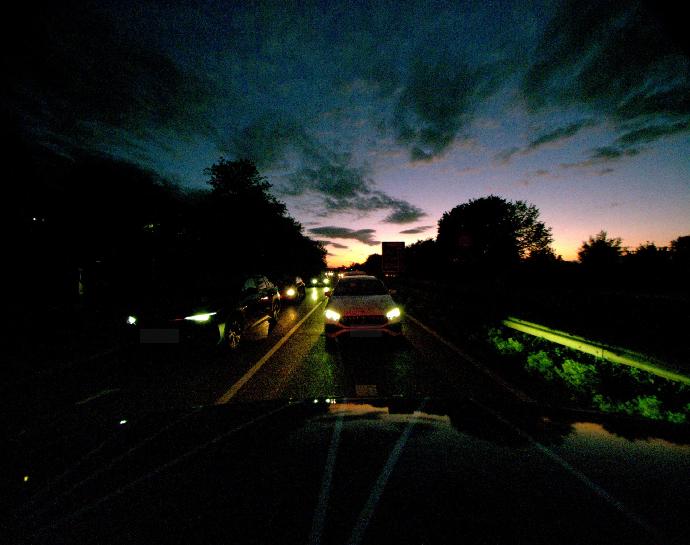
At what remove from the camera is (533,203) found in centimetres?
2877

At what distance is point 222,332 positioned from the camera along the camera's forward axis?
14.8ft

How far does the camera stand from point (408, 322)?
7.91 m

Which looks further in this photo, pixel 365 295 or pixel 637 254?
pixel 637 254

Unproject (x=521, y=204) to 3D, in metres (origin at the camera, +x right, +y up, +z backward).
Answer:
(21.38, 8.57, -29.52)

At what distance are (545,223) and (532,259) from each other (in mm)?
5476

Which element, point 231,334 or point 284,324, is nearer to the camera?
point 231,334

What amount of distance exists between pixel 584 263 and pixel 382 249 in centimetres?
2572

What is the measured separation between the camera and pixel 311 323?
8163mm

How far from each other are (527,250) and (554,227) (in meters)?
3.48

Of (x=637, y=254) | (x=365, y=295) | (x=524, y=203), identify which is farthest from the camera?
(x=637, y=254)

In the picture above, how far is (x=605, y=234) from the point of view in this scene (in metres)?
27.8

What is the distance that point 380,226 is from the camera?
85.0ft

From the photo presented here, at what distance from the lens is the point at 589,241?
30.5 m

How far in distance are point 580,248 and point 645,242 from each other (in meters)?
38.7

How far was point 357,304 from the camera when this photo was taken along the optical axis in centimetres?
576

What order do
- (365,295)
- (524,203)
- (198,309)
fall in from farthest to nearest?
(524,203), (365,295), (198,309)

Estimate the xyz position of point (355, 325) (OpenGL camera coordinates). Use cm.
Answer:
(18, -102, -487)

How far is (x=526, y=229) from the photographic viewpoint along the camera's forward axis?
30.4 m

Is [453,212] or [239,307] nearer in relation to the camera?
[239,307]

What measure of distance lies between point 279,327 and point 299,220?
188ft

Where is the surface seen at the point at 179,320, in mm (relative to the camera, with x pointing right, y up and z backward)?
(-2978, -802, -4335)

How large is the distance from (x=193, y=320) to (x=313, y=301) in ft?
32.7
